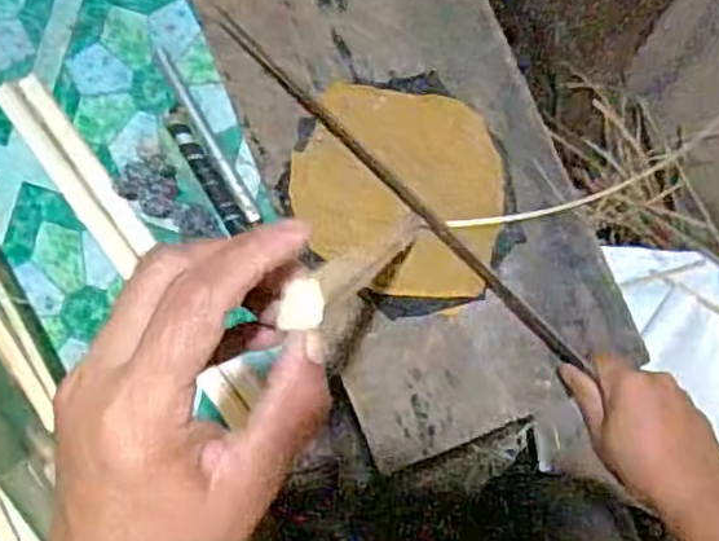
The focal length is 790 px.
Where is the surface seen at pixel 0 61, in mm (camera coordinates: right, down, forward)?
(-291, -169, 646)

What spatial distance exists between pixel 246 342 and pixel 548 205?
34.3 cm

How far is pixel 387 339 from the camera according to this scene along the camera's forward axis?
0.576m

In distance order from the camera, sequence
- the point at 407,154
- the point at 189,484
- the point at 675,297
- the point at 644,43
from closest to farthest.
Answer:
1. the point at 189,484
2. the point at 407,154
3. the point at 644,43
4. the point at 675,297

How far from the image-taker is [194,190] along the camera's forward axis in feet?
1.990

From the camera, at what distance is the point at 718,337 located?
0.854 m

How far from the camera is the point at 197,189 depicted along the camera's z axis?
1.991 feet

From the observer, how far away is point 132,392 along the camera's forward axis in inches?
8.96

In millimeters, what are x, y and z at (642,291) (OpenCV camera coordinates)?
(312, 24, 870)

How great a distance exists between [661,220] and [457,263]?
0.399 metres

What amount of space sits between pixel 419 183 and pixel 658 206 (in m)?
0.398

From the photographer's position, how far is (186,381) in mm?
232

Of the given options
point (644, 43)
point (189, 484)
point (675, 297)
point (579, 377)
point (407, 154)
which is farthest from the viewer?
point (675, 297)

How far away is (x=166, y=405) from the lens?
0.230 m

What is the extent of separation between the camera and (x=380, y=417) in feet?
1.878

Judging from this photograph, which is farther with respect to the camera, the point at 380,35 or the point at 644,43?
the point at 644,43

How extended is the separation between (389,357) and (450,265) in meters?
0.080

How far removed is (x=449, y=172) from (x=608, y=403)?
199mm

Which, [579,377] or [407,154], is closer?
[579,377]

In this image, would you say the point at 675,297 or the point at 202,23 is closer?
the point at 202,23

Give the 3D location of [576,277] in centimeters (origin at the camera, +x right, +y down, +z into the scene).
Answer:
(15.9, 0.5, 57.9)

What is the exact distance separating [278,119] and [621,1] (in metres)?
0.305

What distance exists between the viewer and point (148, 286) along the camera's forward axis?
0.801 ft
